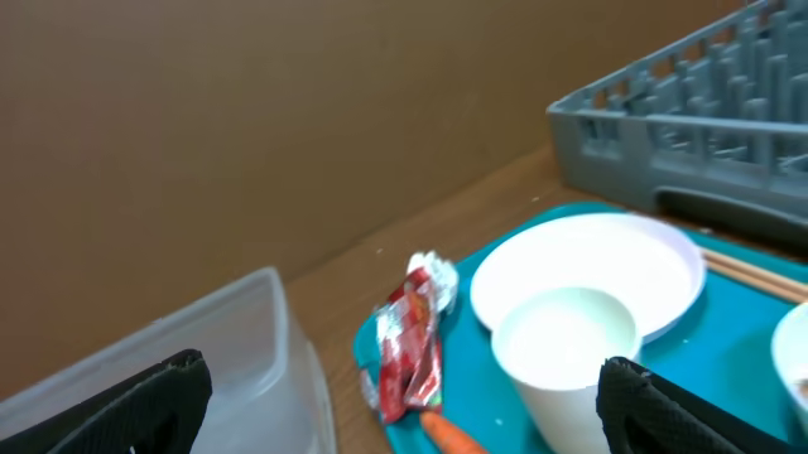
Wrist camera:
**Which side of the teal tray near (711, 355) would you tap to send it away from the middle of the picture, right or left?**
Left

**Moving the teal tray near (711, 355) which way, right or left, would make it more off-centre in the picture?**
Right

